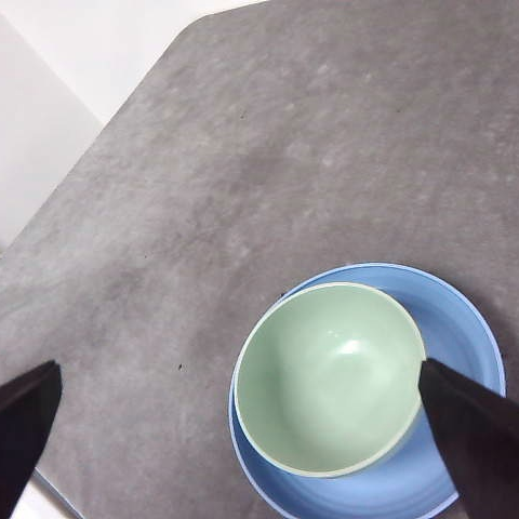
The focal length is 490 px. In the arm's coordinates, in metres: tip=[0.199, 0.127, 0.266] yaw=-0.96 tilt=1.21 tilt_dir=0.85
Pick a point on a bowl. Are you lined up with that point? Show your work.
Bowl: pixel (329, 377)
Spot straight below the gripper: below the picture
Gap right in the picture: about -0.057 m
Gap up in the picture: about 0.131 m
Picture right, in the arm's axes = (cos(yaw), sin(yaw)) = (cos(-0.96), sin(-0.96)) = (0.574, -0.819)
Picture up, in the arm's axes = (-sin(yaw), cos(yaw)) = (0.819, 0.574)
Move = gap right * picture right + gap up * picture up = -0.057 * (0.574, -0.819) + 0.131 * (0.819, 0.574) = (0.075, 0.122) m
Goal = tip + move = (0.199, 0.127) + (0.075, 0.122) = (0.274, 0.249) m
Length of the move = sqrt(0.075^2 + 0.122^2) = 0.143 m
Lined up (within 0.02 m)? 0.143 >= 0.02, so no
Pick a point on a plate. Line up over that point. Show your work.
Plate: pixel (457, 323)
Spot straight below the gripper: below the picture
Gap right in the picture: about 0.043 m
Gap up in the picture: about 0.145 m
Picture right, in the arm's axes = (cos(yaw), sin(yaw)) = (cos(-0.96), sin(-0.96)) = (0.574, -0.819)
Picture up, in the arm's axes = (-sin(yaw), cos(yaw)) = (0.819, 0.574)
Move = gap right * picture right + gap up * picture up = 0.043 * (0.574, -0.819) + 0.145 * (0.819, 0.574) = (0.143, 0.048) m
Goal = tip + move = (0.199, 0.127) + (0.143, 0.048) = (0.342, 0.175) m
Length of the move = sqrt(0.143^2 + 0.048^2) = 0.151 m
Already lined up (within 0.02 m)? 0.151 >= 0.02, so no
